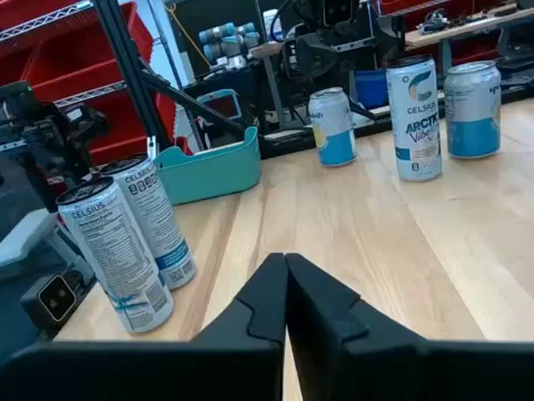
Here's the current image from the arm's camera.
<question>If the picture were mirrored horizontally, on which side of the lemon can seen at (329, 107) would the silver soda can seen at (411, 72) show up, left or right?</question>
<answer>left</answer>
<question>Suppose a bug flipped the camera feed horizontally. Would the silver soda can seen at (411, 72) then show up to the left or right of the lemon can seen at (329, 107)?</question>
<answer>left</answer>
